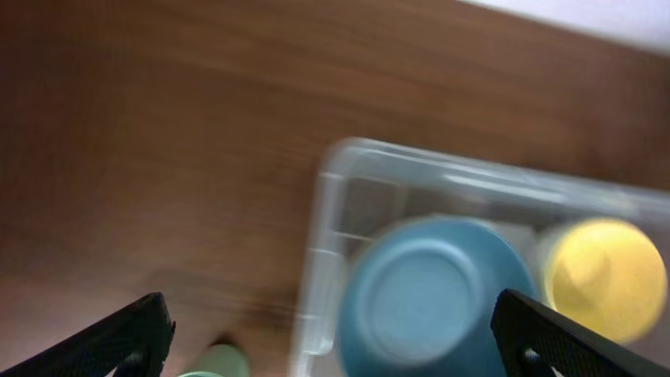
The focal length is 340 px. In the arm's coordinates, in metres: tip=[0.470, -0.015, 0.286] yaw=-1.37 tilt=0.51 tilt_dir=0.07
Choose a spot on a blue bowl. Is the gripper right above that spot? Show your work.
Blue bowl: at (433, 272)
Where the gripper would land: (316, 231)
Gap right in the picture ≈ 0.128 m
Gap up in the picture ≈ -0.043 m
Picture right, in the arm's axes = (cos(yaw), sin(yaw)) = (cos(-1.37), sin(-1.37)) = (0.199, -0.980)
Picture up, in the arm's axes = (-sin(yaw), cos(yaw)) = (0.980, 0.199)
Move = gap right * picture right + gap up * picture up = 0.128 * (0.199, -0.980) + (-0.043) * (0.980, 0.199) = (-0.017, -0.134) m
Target = tip + move = (0.470, -0.015) + (-0.017, -0.134) = (0.453, -0.149) m
Distance to move = sqrt((-0.017)^2 + (-0.134)^2) = 0.135 m
Lined up (within 0.02 m)? 0.135 >= 0.02, so no
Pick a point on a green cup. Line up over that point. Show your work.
Green cup: at (226, 356)
Where the gripper would land: (316, 231)
Gap right in the picture ≈ -0.091 m
Gap up in the picture ≈ -0.128 m
Picture right, in the arm's axes = (cos(yaw), sin(yaw)) = (cos(-1.37), sin(-1.37)) = (0.199, -0.980)
Picture up, in the arm's axes = (-sin(yaw), cos(yaw)) = (0.980, 0.199)
Move = gap right * picture right + gap up * picture up = -0.091 * (0.199, -0.980) + (-0.128) * (0.980, 0.199) = (-0.144, 0.064) m
Target = tip + move = (0.470, -0.015) + (-0.144, 0.064) = (0.326, 0.049) m
Distance to move = sqrt((-0.144)^2 + 0.064^2) = 0.158 m
Lined up to begin with (within 0.02 m)? 0.158 >= 0.02, so no
